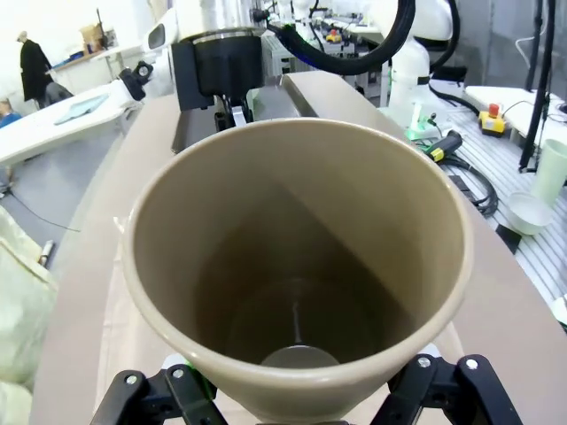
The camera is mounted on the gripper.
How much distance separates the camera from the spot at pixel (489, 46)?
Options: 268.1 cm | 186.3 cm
268.1 cm
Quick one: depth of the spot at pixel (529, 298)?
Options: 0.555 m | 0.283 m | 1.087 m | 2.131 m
0.283 m
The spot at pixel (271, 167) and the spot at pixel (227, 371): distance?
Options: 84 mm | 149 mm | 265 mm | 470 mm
84 mm
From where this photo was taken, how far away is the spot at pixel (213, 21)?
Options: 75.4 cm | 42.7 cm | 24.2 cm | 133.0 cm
24.2 cm
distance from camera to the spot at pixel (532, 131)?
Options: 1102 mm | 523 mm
523 mm
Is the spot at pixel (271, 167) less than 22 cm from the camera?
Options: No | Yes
Yes
